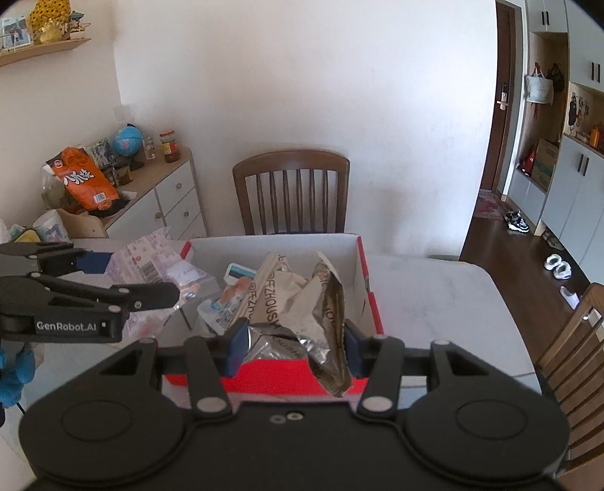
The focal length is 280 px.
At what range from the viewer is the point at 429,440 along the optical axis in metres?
0.04

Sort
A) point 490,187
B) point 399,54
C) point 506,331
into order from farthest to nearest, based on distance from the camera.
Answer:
1. point 490,187
2. point 399,54
3. point 506,331

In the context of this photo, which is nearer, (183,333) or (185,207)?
(183,333)

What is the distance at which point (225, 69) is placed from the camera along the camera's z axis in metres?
0.90

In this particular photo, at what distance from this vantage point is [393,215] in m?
1.20

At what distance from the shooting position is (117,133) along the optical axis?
3.299ft

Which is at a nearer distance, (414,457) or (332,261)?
(414,457)

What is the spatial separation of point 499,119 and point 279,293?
10.177 ft

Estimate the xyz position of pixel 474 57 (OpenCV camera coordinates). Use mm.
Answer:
(678, -762, 696)

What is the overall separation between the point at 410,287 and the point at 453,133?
82.3 centimetres

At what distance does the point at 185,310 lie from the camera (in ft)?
1.35

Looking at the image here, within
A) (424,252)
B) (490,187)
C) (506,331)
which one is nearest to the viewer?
(506,331)

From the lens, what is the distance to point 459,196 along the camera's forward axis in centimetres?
107.8

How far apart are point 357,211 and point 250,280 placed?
2.957ft

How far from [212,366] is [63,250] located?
0.20 m

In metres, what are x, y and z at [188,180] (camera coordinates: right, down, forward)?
(-0.477, -0.343, 1.147)

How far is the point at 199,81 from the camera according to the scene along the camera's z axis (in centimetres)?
93.4

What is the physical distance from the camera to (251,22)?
2.511 feet

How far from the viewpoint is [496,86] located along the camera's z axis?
5.926 ft

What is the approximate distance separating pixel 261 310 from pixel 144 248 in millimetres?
121

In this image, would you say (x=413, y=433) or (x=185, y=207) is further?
(x=185, y=207)

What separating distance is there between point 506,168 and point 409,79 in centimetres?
222.9

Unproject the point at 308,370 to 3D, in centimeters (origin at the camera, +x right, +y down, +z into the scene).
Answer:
(1.3, 11.9, 28.3)
